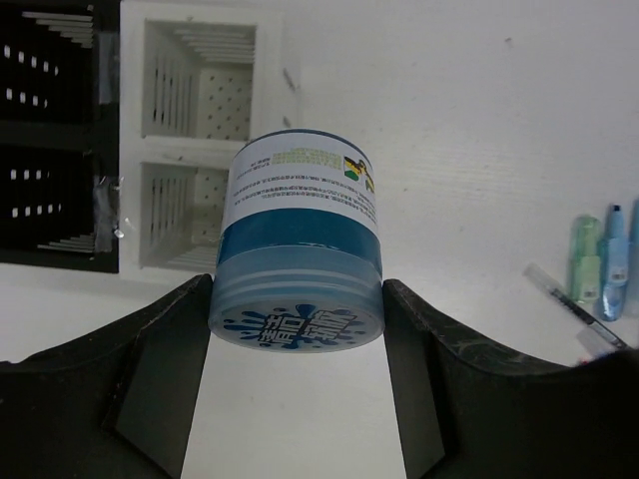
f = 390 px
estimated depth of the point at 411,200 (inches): 15.4
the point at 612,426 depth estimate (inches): 1.5
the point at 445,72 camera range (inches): 14.5
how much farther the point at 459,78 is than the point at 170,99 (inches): 2.6
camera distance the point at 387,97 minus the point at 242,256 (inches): 9.8
